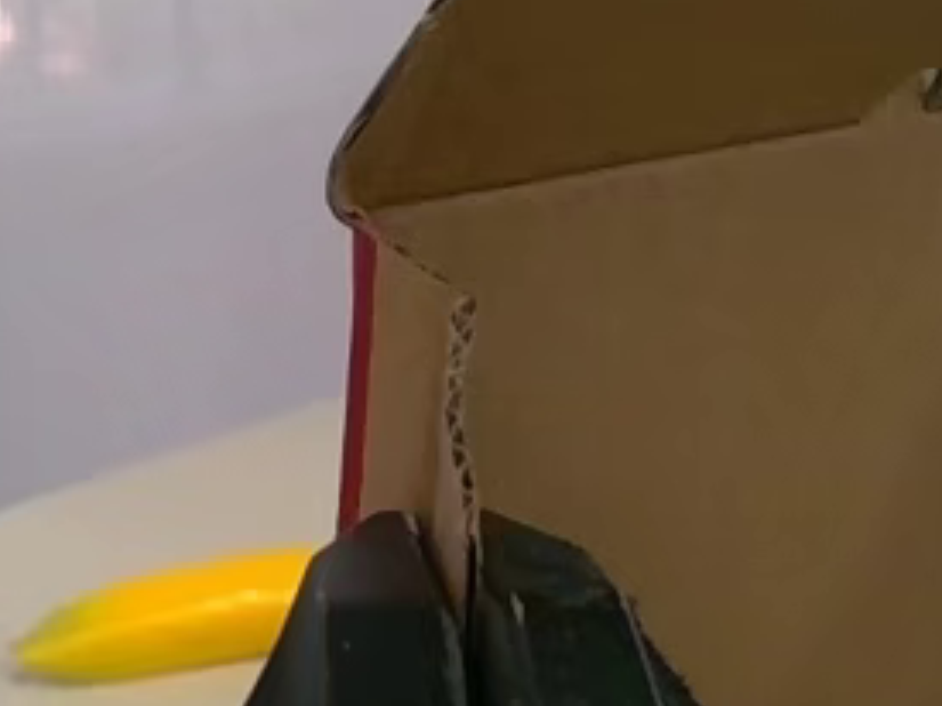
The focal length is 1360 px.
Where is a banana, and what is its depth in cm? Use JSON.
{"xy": [217, 611], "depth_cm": 46.2}
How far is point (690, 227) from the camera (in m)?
0.133
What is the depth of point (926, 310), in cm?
17.3
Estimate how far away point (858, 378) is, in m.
0.165
